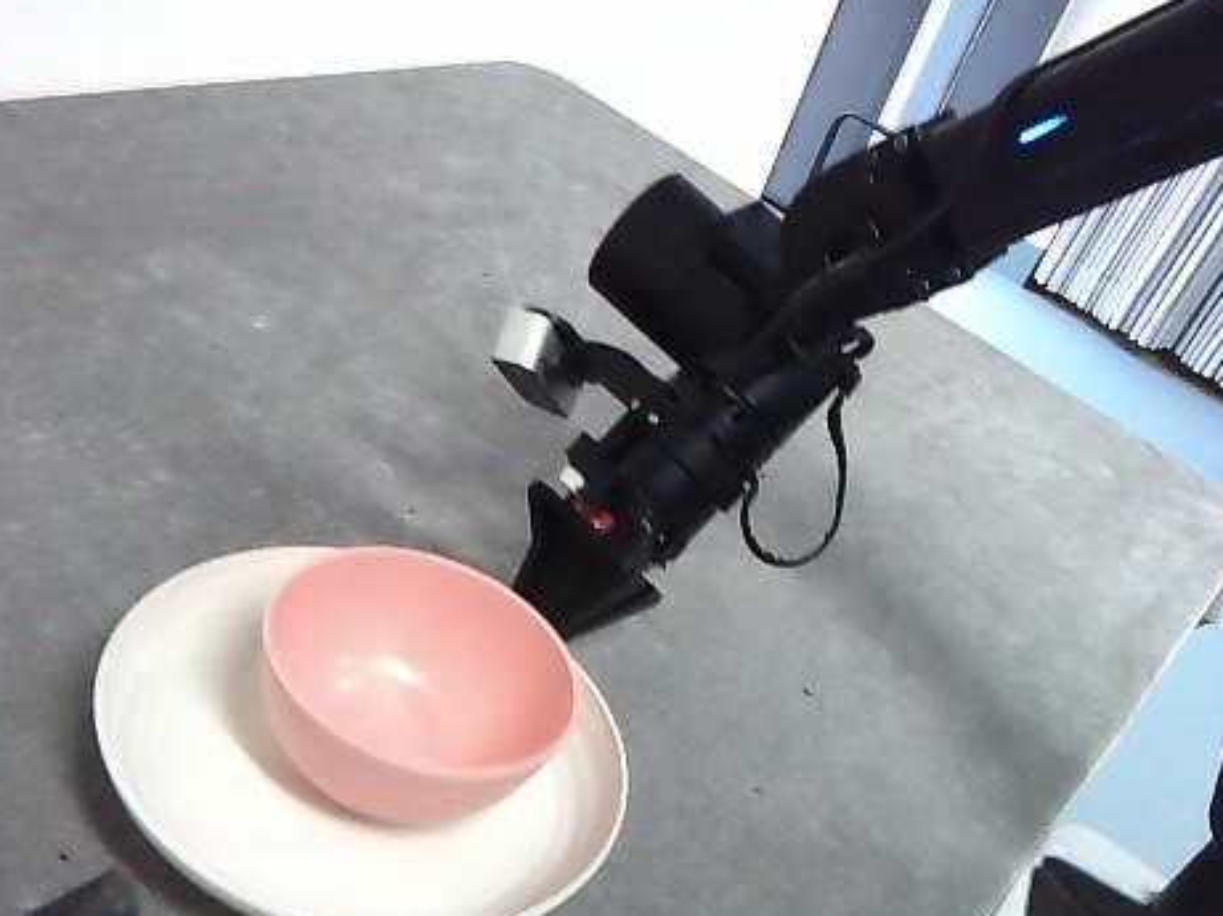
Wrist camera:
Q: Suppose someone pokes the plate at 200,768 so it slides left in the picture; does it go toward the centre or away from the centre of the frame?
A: Away from the centre.
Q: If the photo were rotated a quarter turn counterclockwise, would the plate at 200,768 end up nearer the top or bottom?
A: Bottom.
